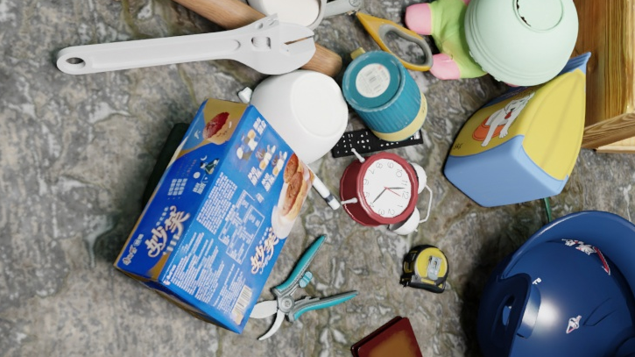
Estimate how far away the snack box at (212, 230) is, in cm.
86.1
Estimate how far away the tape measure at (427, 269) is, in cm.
105.7
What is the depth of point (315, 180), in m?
0.974
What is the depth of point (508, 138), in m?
1.041
